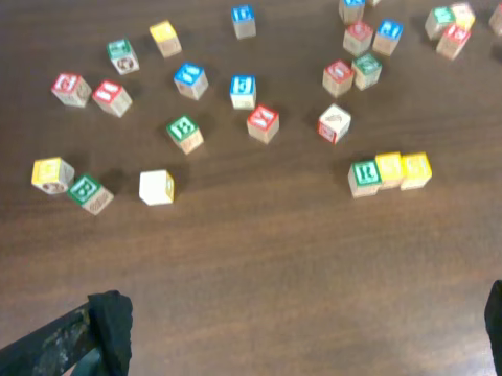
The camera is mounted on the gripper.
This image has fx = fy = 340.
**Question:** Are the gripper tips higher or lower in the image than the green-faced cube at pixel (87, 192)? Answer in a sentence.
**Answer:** The gripper tips are lower in the image.

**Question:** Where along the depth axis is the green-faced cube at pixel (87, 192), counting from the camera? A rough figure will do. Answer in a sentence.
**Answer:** Seen from the camera, the green-faced cube at pixel (87, 192) lies at a depth of 0.38 m.

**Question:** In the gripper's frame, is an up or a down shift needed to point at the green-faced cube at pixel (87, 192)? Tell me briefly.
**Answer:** Go down.

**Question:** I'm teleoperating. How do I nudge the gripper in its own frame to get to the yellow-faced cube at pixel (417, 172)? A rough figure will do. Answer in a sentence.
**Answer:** Shift 0.14 m to the right, 0.09 m down and 0.29 m forward.

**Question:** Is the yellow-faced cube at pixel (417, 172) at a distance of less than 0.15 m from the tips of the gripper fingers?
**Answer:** no

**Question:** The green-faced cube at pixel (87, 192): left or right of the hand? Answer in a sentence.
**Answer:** Relative to the end effector, the green-faced cube at pixel (87, 192) falls on the left.

